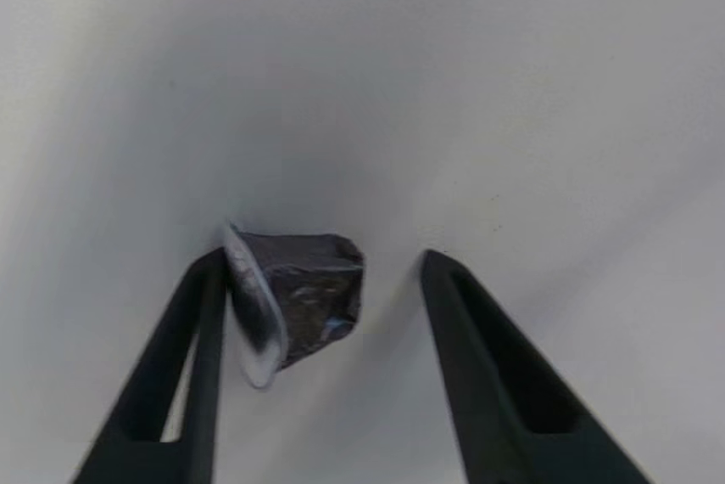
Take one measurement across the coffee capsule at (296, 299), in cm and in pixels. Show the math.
Actual span ≈ 2.9 cm
Edges: (232, 309), (362, 289)
Apparent span = √((362 - 232)² + (309 - 289)²) = 132 px
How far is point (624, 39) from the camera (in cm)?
9.8
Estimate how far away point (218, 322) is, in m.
0.113
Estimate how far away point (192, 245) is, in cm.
12.2
